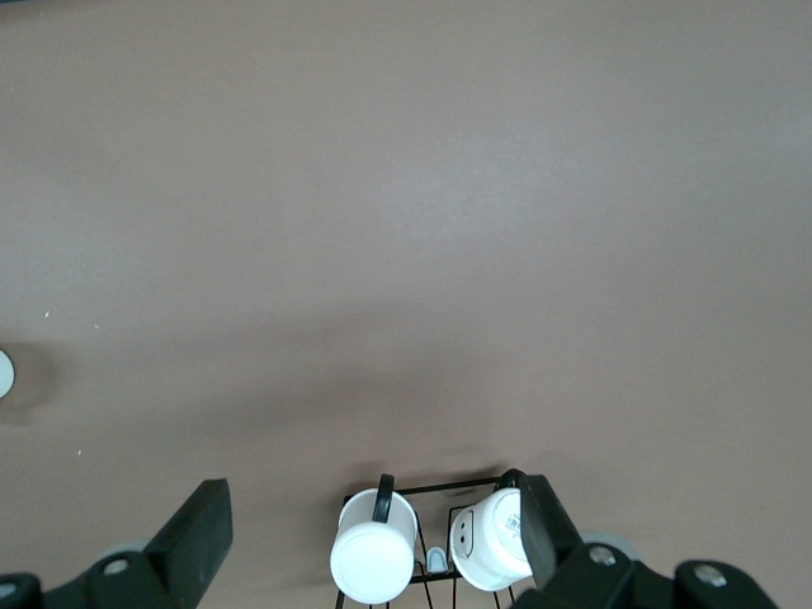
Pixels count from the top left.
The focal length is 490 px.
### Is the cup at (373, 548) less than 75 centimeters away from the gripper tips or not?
yes

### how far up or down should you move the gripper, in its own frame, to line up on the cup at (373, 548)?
22.3 centimeters down

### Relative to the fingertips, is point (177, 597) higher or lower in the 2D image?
lower

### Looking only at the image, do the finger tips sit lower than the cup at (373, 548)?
no

